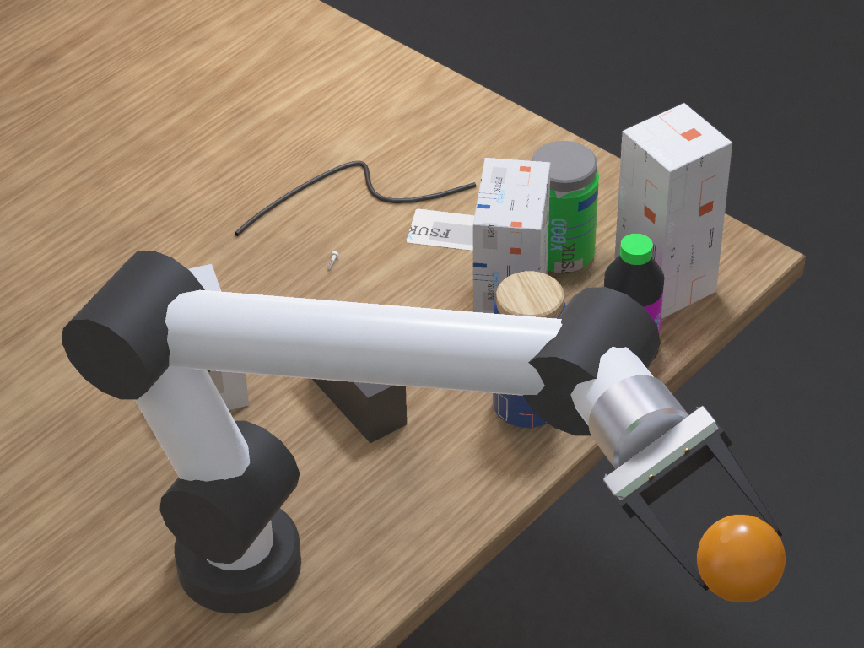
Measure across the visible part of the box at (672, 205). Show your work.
True size ~ 21.6 cm
Edge pixels: (666, 316), (679, 105)
Size in the image = sqrt((679 - 666)**2 + (316 - 105)**2) = 211 px
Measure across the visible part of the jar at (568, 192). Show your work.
True size ~ 13.4 cm
Edge pixels: (561, 141), (580, 268)
Size in the image = sqrt((580 - 561)**2 + (268 - 141)**2) = 128 px
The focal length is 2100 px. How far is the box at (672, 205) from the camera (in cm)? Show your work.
Distance from the camera = focal length * true size / size in the image = 2100 * 21.6 / 211 = 215.0 cm
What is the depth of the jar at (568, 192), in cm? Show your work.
Distance from the camera = focal length * true size / size in the image = 2100 * 13.4 / 128 = 219.8 cm
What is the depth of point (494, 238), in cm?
199.2
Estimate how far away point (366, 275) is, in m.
2.165
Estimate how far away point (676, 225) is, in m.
2.030
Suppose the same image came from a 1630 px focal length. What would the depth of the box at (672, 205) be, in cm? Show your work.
Distance from the camera = focal length * true size / size in the image = 1630 * 21.6 / 211 = 166.9 cm
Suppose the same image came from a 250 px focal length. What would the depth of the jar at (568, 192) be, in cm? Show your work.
Distance from the camera = focal length * true size / size in the image = 250 * 13.4 / 128 = 26.2 cm
